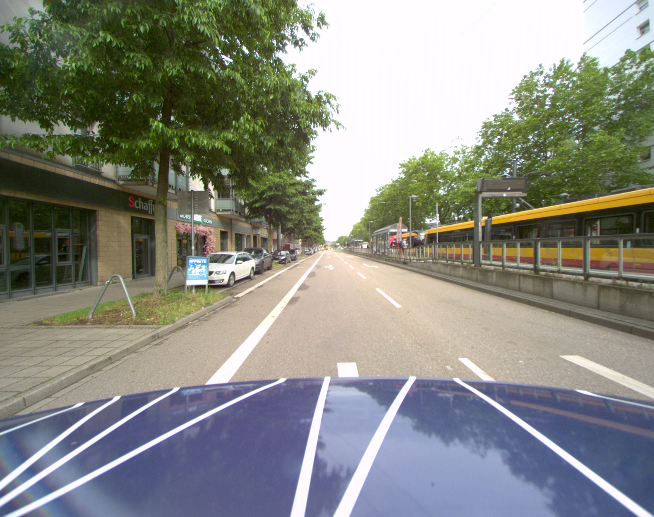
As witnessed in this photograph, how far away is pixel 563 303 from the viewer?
18.5ft

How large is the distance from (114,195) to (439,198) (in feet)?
131

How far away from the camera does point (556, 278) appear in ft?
19.4

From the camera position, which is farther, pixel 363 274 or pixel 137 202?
pixel 363 274

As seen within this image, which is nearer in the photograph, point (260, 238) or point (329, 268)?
point (329, 268)

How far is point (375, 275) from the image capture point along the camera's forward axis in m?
14.0

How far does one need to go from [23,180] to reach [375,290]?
11466mm

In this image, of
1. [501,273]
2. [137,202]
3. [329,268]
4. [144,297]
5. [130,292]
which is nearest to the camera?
[501,273]

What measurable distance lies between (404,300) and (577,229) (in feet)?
32.4

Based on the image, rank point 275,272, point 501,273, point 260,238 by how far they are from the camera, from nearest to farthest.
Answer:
point 501,273 → point 275,272 → point 260,238

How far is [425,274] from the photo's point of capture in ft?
41.7

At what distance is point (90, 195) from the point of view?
9267 mm

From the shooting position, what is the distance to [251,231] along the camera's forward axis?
2885 centimetres

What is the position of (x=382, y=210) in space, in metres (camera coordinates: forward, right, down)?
(59.38, 13.11, -11.36)

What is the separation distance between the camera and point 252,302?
8.30 metres

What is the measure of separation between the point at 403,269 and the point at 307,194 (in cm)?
1054

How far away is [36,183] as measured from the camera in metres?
7.55

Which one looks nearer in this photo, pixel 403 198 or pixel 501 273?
pixel 501 273

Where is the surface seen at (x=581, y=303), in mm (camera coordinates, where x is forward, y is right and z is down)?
(5270, 5320, 936)

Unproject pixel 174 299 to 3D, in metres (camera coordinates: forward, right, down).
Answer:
(7.04, -4.23, 1.14)

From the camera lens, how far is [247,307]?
25.0 feet

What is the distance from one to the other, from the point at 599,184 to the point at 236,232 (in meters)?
38.3

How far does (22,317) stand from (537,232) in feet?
77.7
